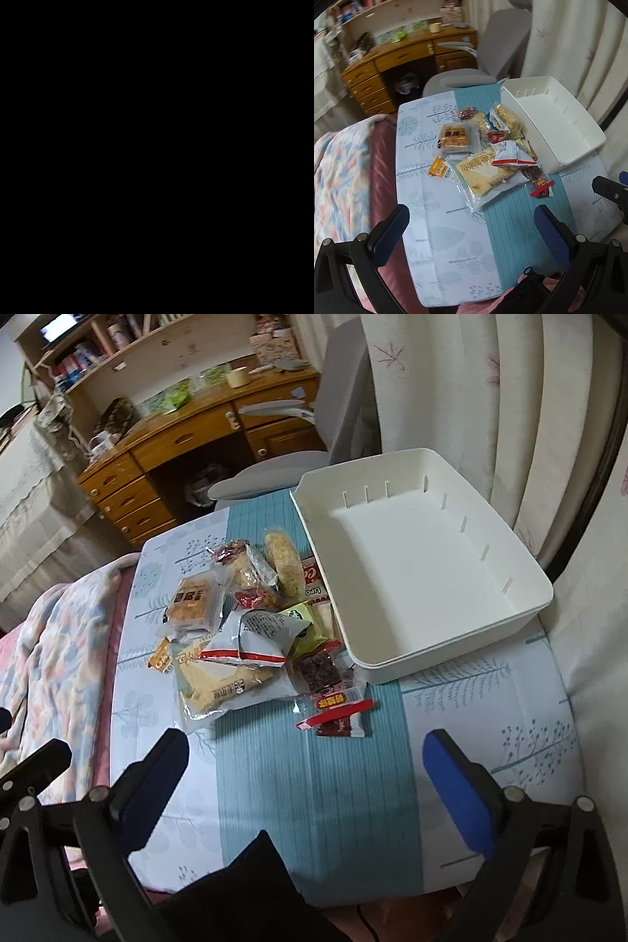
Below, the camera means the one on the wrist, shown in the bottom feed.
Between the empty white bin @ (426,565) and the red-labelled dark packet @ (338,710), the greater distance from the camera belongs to the empty white bin.
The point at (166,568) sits 20 in from the camera.
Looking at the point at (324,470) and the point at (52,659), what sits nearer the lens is the point at (324,470).
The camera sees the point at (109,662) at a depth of 24 in.
